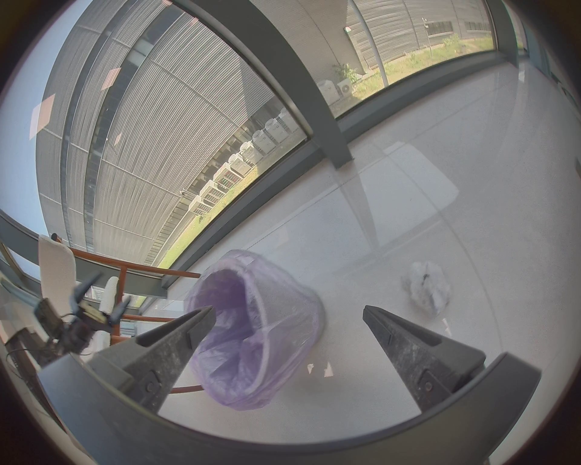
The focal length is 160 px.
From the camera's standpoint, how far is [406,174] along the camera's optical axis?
327 millimetres

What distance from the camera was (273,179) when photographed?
542 mm

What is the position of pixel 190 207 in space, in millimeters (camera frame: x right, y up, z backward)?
(-441, 116, -627)

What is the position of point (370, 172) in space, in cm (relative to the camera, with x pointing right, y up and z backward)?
(22.3, 16.7, -38.8)

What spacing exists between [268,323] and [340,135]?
42.5 centimetres

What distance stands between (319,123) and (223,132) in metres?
0.31

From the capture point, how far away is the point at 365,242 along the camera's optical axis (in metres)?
0.35

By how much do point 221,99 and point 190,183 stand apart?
33.5cm

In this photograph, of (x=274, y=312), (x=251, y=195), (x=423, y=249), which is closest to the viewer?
(x=274, y=312)

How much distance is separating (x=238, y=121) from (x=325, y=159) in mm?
304

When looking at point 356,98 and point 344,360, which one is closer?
point 344,360

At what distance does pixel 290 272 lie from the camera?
0.45 metres

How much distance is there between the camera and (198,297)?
260 mm

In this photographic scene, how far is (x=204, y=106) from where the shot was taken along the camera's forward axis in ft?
1.12

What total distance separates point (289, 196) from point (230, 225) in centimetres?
29.4

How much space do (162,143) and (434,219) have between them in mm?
784

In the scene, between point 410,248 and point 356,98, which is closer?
point 410,248

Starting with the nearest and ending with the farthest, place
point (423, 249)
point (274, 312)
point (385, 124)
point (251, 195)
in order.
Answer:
point (274, 312) < point (423, 249) < point (385, 124) < point (251, 195)

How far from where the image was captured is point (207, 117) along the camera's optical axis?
1.213ft

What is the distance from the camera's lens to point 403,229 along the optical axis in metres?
0.30

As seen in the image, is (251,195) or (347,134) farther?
(251,195)

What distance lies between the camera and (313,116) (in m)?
0.30

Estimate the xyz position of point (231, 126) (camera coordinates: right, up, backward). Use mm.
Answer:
(-180, 335, -416)
